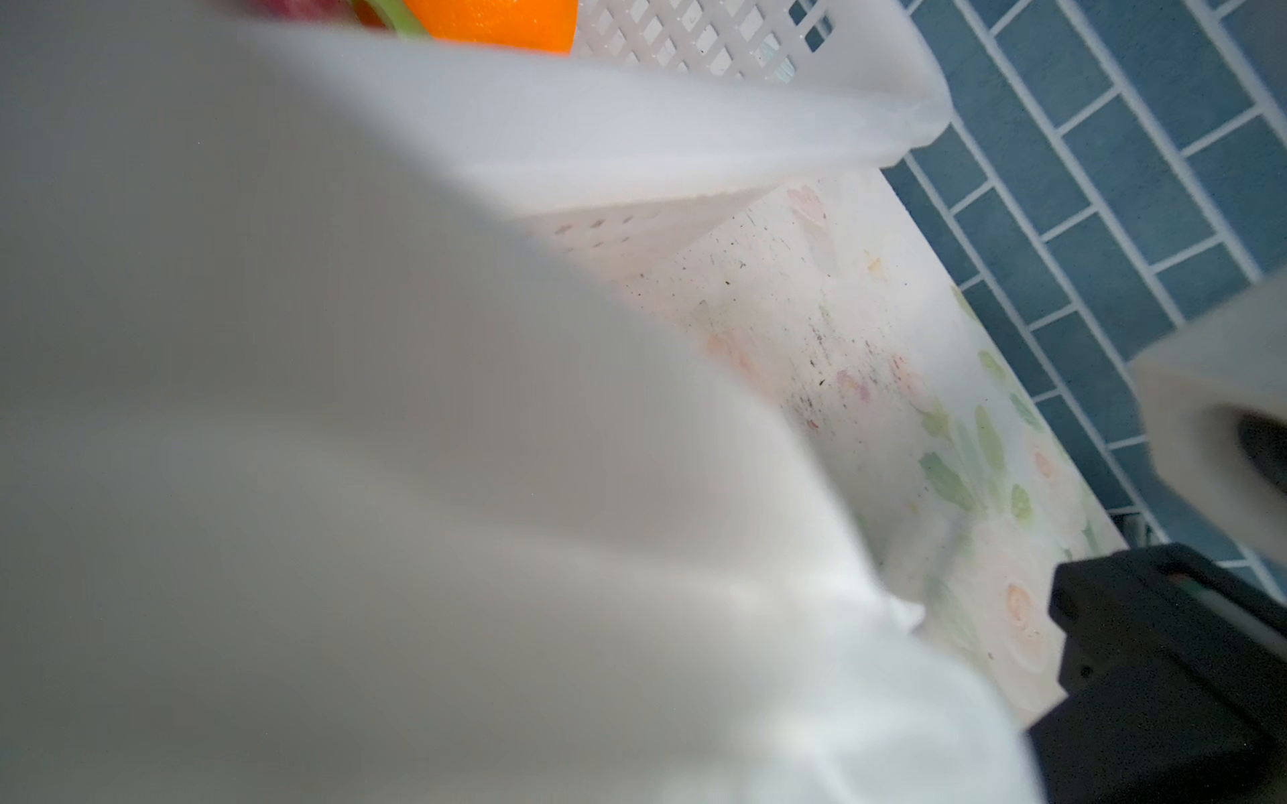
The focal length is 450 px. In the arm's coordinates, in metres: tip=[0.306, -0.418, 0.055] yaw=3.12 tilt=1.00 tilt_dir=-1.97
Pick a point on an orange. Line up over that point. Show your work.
Orange: at (507, 29)
Spot straight below the gripper: (544, 692)
Error right in the image: about -0.045 m
Error up in the image: about 0.175 m
Image right, in the arm's axes = (cos(yaw), sin(yaw)) = (cos(3.12), sin(3.12)) = (-1.000, 0.022)
Image up, in the arm's axes = (-sin(yaw), cos(yaw)) = (-0.022, -1.000)
Move = error right * image right + error up * image up = -0.045 * (-1.000, 0.022) + 0.175 * (-0.022, -1.000) = (0.041, -0.176) m
Target = tip + move = (0.306, -0.418) + (0.041, -0.176) = (0.347, -0.594) m
Length of the move = sqrt(0.041^2 + (-0.176)^2) = 0.181 m
Lined up before the move (within 0.02 m)? 0.181 >= 0.02, so no
